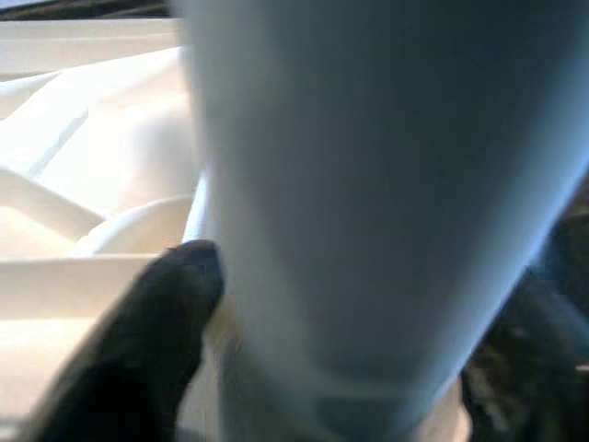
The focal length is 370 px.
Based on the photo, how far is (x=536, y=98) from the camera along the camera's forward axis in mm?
78

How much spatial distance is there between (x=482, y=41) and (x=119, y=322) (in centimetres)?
8.9

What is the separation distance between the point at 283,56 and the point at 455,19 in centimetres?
3.4

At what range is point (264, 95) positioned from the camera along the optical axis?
93 millimetres

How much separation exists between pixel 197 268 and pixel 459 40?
0.235 feet

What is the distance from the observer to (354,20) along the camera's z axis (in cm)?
7.3

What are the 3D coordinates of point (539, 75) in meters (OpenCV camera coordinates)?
(0.050, -0.029, 0.076)

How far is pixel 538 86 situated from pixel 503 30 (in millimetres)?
15

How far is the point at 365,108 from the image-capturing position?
0.275ft

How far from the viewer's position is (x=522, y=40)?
73mm

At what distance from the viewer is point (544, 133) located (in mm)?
82

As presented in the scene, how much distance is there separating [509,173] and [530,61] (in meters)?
0.023

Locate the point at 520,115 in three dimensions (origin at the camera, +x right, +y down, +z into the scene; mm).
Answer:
(49, -22, 79)

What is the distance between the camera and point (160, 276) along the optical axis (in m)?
0.077

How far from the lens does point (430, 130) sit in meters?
0.081

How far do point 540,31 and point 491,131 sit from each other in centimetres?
2.0

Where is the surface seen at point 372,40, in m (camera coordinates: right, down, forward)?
(0.016, -0.036, 0.076)

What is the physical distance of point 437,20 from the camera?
2.81 inches
